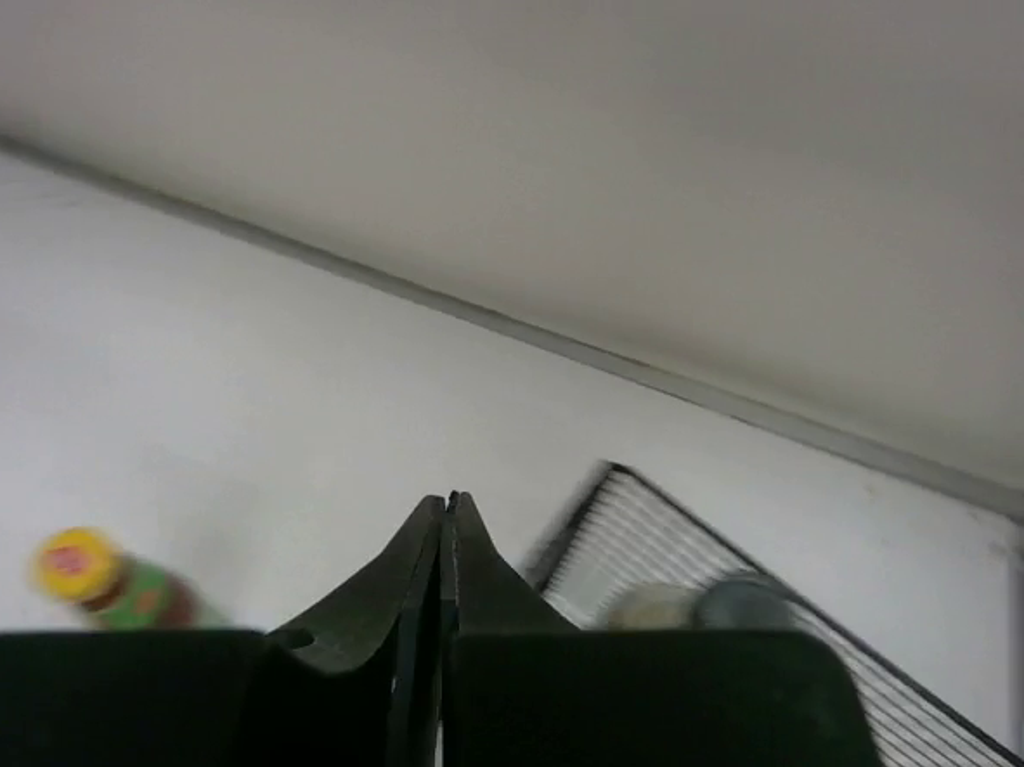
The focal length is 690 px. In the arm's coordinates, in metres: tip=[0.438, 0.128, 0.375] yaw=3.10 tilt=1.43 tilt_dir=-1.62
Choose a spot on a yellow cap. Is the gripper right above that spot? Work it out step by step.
Yellow cap: at (78, 558)
Where the gripper would land: (437, 734)
Offset right in the image ≈ -0.162 m
Offset up in the image ≈ 0.046 m
Image right, in the arm's axes = (cos(yaw), sin(yaw)) = (cos(3.10), sin(3.10)) = (-0.999, 0.042)
Image up, in the arm's axes = (-sin(yaw), cos(yaw)) = (-0.042, -0.999)
Move = offset right · image right + offset up · image up = -0.162 · (-0.999, 0.042) + 0.046 · (-0.042, -0.999) = (0.160, -0.053) m
Goal = tip + move = (0.438, 0.128) + (0.160, -0.053) = (0.598, 0.075) m
Length of the move = √(0.160² + (-0.053)²) = 0.169 m
Lined up (within 0.02 m)? 0.169 ≥ 0.02, so no
